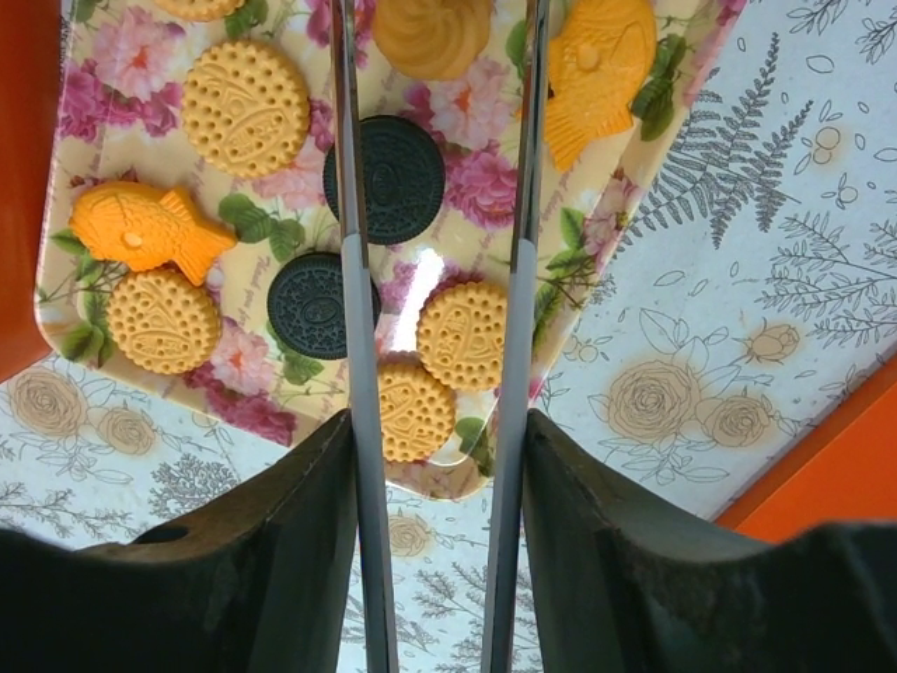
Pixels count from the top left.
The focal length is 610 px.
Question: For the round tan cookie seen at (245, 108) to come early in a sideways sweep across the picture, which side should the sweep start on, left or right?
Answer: left

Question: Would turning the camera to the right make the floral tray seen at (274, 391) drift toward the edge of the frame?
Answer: yes

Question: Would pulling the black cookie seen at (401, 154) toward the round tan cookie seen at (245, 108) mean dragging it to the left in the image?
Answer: yes

